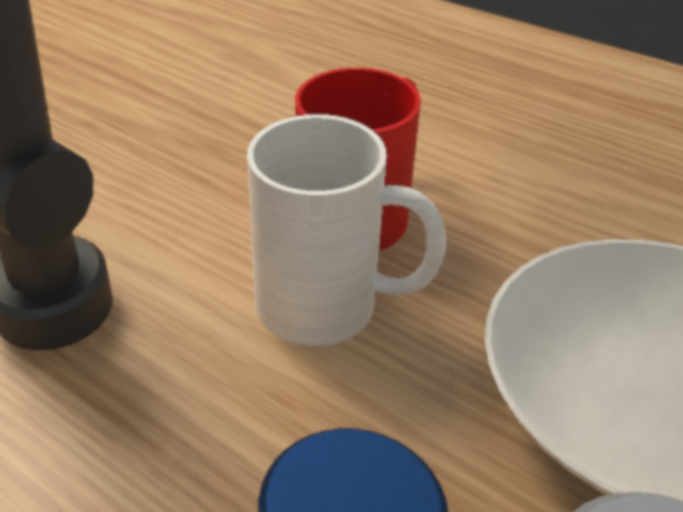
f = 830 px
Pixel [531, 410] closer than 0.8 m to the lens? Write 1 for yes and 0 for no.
1
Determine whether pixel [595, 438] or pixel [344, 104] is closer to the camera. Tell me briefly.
The closer one is pixel [595, 438].
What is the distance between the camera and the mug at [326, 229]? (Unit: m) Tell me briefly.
0.433 m or so.
